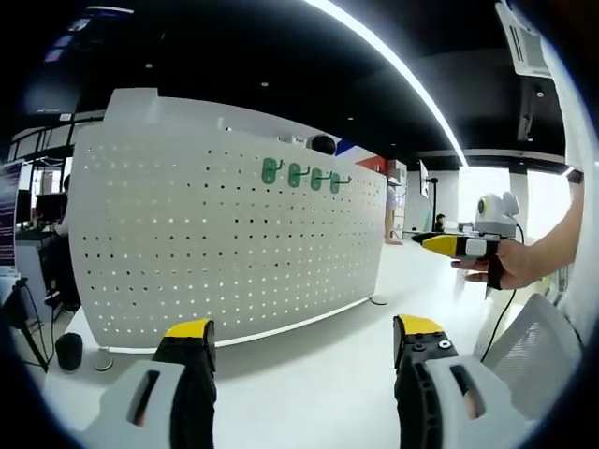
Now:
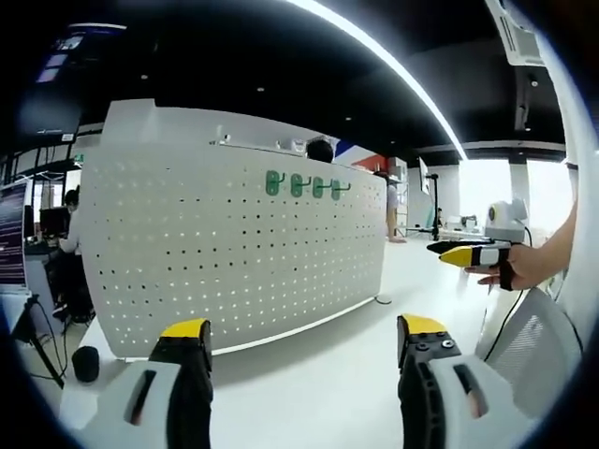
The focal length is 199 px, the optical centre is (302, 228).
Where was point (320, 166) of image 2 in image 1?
[320, 158]
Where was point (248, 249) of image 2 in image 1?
[240, 239]
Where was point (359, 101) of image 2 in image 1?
[362, 101]
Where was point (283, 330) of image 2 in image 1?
[273, 327]
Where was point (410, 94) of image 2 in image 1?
[414, 97]
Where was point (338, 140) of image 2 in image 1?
[339, 139]
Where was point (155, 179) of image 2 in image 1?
[148, 160]
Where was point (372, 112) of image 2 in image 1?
[375, 113]
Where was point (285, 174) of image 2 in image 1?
[283, 162]
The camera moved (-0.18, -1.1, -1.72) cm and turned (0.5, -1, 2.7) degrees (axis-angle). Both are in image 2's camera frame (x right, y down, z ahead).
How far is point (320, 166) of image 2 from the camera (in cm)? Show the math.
Same point in image 1: (320, 158)
Lens distortion: small
Without the rotation = (320, 158) rotated by (-0.5, 1, -2.7) degrees = (320, 159)
Parallax in y = 159 − 166 = -7 px, too small to triangulate
Depth ≈ 39.8 cm
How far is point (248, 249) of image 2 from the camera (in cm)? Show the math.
Same point in image 1: (240, 239)
Lens distortion: small
Without the rotation = (240, 239) rotated by (-0.5, 1, -2.7) degrees = (244, 243)
Parallax in y = 243 − 249 = -6 px, too small to triangulate
Depth ≈ 32.6 cm
